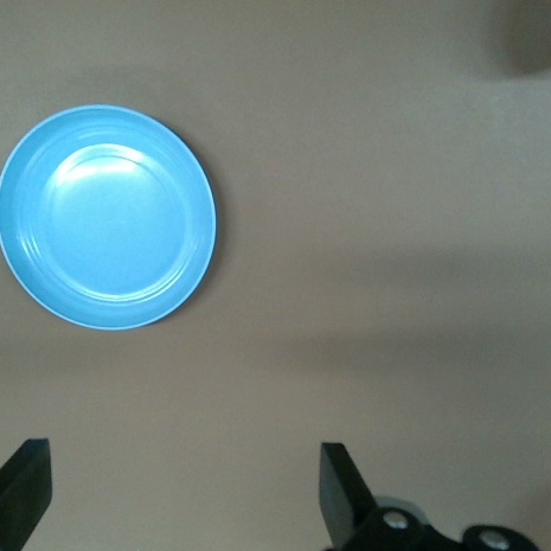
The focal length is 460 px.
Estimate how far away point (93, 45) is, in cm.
39.8
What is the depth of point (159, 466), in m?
0.486
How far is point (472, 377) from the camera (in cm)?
44.3
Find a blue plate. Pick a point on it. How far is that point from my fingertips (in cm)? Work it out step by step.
Where the fingertips would meet: at (189, 453), depth ≈ 16.4 cm
Blue plate: at (107, 216), depth ≈ 42.7 cm
Forward = object depth − fingertip depth = 42.7 − 16.4 = 26.3 cm
Right of the fingertips ≈ -9.4 cm
Down from the fingertips ≈ -12.5 cm
Distance = √(forward² + right² + down²) = √(26.3² + (-9.4)² + (-12.5)²) = 30.6 cm
